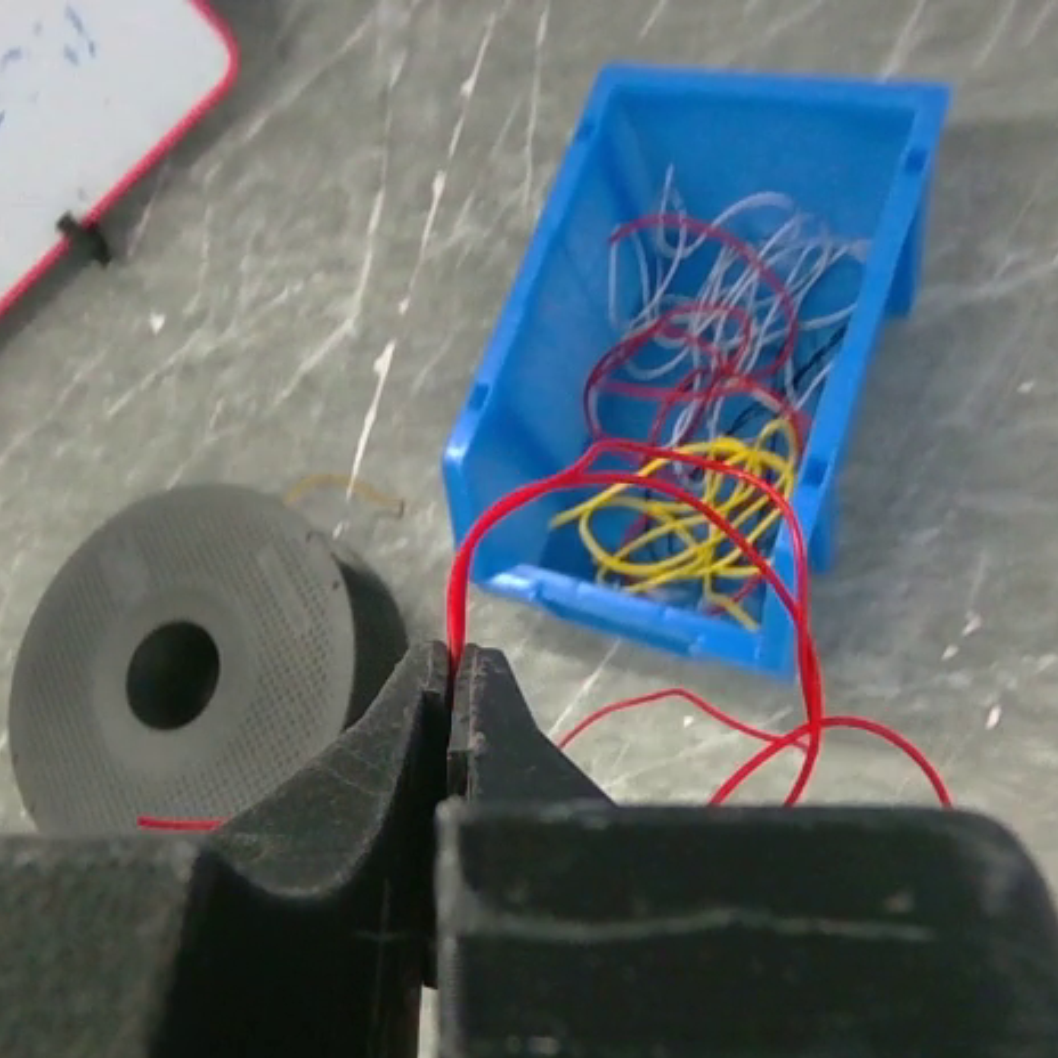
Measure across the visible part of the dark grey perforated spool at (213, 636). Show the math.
True size: about 19.8 cm
Edge pixels: (35, 815), (319, 532)
Size in pixels = sqrt((319 - 35)^2 + (815 - 532)^2) = 401 px
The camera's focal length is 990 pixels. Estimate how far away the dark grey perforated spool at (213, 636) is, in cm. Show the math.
Distance from the camera = focal length * true size / size in pixels = 990 * 19.8 / 401 = 48.9 cm
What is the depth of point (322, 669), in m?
0.454
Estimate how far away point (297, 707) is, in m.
0.453
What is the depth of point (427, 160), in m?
0.618
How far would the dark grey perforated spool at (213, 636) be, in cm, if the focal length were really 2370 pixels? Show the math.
Distance from the camera = focal length * true size / size in pixels = 2370 * 19.8 / 401 = 117.0 cm
